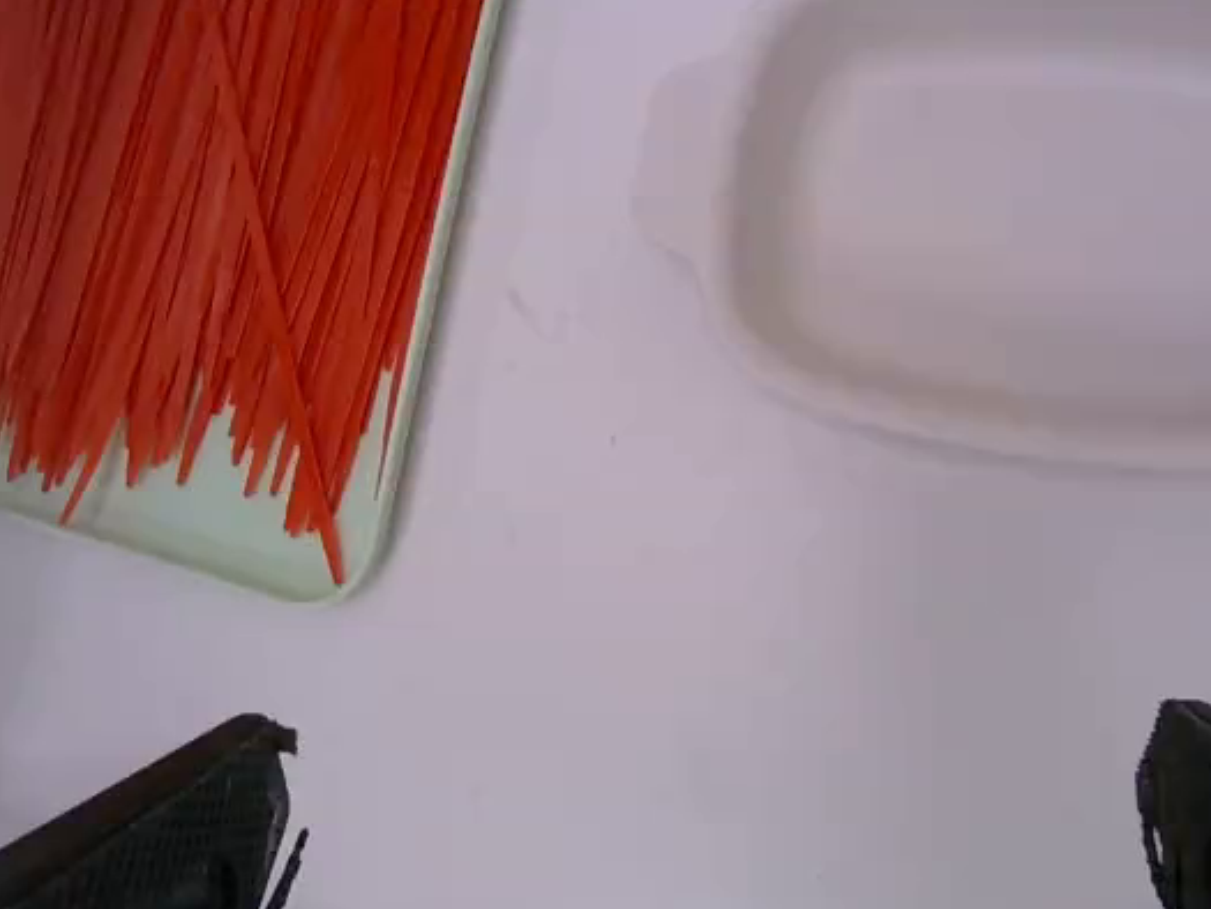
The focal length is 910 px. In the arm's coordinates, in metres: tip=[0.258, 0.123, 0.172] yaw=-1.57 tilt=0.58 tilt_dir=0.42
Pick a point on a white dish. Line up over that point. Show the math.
White dish: pixel (1062, 208)
Where the gripper would land: (887, 578)
Error right in the image ≈ 0.058 m
Error up in the image ≈ 0.116 m
Image right, in the arm's axes = (cos(yaw), sin(yaw)) = (cos(-1.57), sin(-1.57)) = (0.001, -1.000)
Image up, in the arm's axes = (-sin(yaw), cos(yaw)) = (1.000, 0.001)
Move = error right × image right + error up × image up = 0.058 × (0.001, -1.000) + 0.116 × (1.000, 0.001) = (0.116, -0.058) m
Goal = tip + move = (0.258, 0.123) + (0.116, -0.058) = (0.374, 0.065) m
Distance to move = √(0.116² + (-0.058)²) = 0.130 m
Lined up before moving (within 0.02 m)? 0.130 ≥ 0.02, so no
